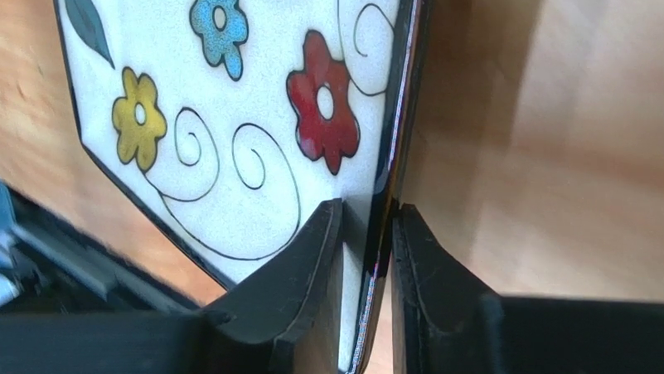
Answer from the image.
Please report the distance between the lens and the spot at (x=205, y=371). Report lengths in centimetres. Around 4.6 centimetres
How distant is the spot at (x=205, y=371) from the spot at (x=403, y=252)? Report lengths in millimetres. Around 75 millimetres
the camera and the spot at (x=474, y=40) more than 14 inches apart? No
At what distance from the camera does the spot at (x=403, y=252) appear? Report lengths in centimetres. Around 11.6 centimetres
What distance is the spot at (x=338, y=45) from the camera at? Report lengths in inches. Around 5.5 inches
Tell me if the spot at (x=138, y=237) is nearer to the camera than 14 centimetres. No
